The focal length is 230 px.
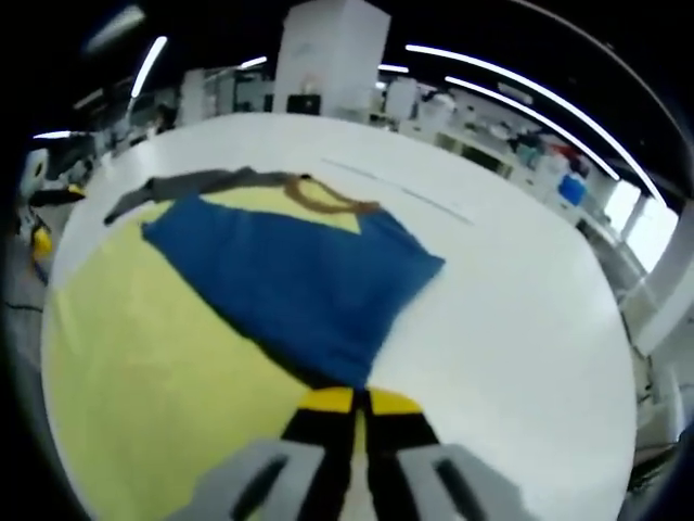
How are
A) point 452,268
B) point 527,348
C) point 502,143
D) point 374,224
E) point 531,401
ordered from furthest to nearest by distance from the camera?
1. point 502,143
2. point 374,224
3. point 452,268
4. point 527,348
5. point 531,401

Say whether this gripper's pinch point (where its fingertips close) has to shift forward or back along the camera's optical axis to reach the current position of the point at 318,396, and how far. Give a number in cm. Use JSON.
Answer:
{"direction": "back", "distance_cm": 3.6}

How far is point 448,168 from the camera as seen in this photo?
20.49 inches

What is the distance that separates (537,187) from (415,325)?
2154 mm

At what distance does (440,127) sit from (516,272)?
2118 mm

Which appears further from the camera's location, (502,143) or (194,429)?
(502,143)

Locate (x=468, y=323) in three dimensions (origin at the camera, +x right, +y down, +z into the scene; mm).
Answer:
(94, 38, 169)

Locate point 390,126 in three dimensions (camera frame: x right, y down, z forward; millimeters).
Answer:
(426, -1827, 2271)

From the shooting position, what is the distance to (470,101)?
356.4 centimetres

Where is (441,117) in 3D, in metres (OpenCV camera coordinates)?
(0.810, -1.507, 1.630)

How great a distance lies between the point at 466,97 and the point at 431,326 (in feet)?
19.620

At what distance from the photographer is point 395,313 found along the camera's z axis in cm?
15.6

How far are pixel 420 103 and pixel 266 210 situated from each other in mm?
2210

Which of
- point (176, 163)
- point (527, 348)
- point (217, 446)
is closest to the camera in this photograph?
point (217, 446)

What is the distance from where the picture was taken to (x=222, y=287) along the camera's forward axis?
0.497ft

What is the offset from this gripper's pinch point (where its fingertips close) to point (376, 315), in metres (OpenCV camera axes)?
(0.003, -0.030, 0.025)

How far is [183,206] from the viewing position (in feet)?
0.716

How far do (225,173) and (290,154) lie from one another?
156mm

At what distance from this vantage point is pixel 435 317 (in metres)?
0.169

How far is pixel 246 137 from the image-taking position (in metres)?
0.527

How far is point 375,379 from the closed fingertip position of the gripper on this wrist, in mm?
6

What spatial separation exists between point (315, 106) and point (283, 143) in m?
1.938

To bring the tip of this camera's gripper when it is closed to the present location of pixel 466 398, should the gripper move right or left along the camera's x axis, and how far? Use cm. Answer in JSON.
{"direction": "right", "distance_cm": 6.3}

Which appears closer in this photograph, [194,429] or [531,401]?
[194,429]

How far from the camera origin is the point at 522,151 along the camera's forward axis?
3267 mm

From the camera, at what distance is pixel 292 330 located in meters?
0.136
